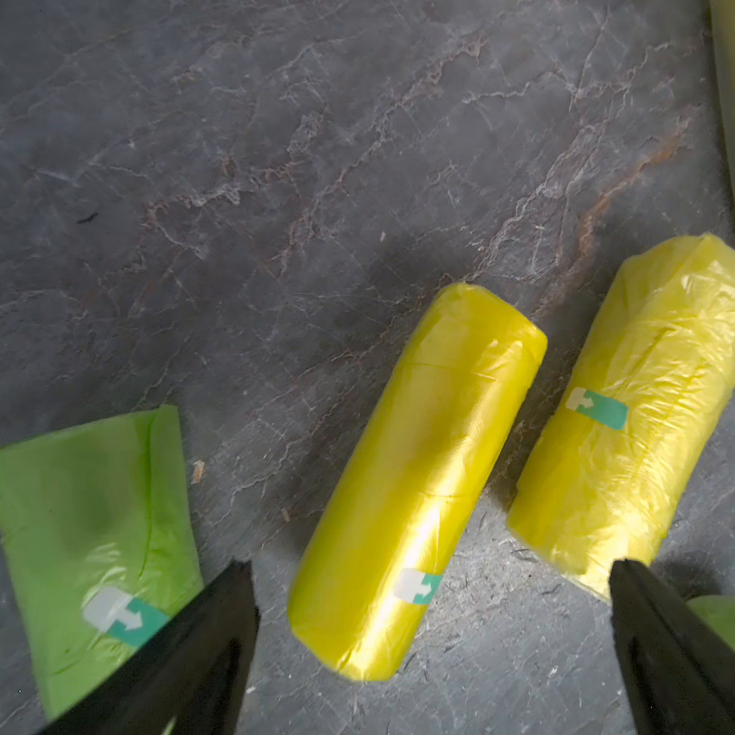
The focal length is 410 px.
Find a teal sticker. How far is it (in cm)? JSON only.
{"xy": [591, 404], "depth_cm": 16.6}
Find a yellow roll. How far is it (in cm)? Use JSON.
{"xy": [411, 483], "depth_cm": 14.2}
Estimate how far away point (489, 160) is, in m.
0.193
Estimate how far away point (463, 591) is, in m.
0.193
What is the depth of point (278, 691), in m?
0.178
